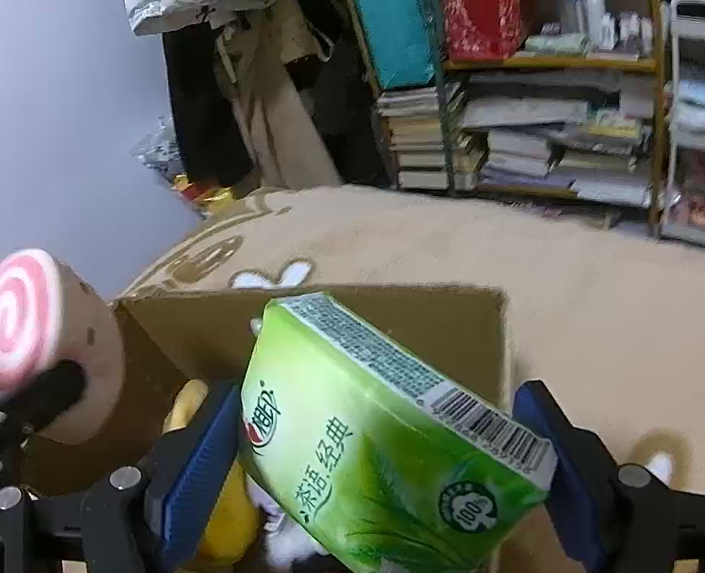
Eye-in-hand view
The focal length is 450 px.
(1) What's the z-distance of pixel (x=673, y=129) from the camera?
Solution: 67.2 centimeters
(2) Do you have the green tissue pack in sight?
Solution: yes
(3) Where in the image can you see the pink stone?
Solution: no pink stone visible
